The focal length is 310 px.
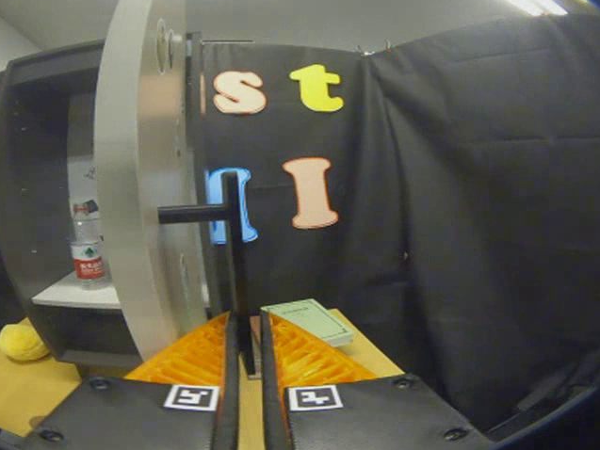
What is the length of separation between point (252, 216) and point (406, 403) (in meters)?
0.918

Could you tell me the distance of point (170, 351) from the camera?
0.097 m

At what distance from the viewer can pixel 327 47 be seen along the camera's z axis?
108.1cm

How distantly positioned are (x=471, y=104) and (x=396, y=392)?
2.999 feet

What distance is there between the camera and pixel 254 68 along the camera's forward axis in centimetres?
93.2

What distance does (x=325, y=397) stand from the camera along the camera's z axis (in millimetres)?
72

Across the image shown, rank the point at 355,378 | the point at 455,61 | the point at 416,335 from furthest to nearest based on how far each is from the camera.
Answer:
1. the point at 416,335
2. the point at 455,61
3. the point at 355,378

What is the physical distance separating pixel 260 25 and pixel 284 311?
3.887 ft

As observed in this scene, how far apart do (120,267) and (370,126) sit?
1052 millimetres

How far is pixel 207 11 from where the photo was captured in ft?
2.993

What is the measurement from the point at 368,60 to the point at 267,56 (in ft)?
1.287

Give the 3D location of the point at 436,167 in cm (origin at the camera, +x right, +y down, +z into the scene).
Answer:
(41.6, -19.5, 85.6)

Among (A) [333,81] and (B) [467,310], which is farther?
(A) [333,81]

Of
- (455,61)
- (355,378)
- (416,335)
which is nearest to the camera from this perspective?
(355,378)

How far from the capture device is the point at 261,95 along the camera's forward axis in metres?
0.942

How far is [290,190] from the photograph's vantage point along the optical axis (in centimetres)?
98.4

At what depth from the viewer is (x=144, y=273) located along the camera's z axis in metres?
0.095

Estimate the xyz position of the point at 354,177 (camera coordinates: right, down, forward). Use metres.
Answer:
(0.188, -0.181, 1.025)

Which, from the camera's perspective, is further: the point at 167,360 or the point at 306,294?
the point at 306,294

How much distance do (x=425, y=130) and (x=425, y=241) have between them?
38.2cm

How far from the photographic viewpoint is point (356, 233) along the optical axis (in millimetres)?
1035

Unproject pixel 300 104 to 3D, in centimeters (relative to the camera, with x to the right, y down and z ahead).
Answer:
(1.5, -46.6, 98.6)
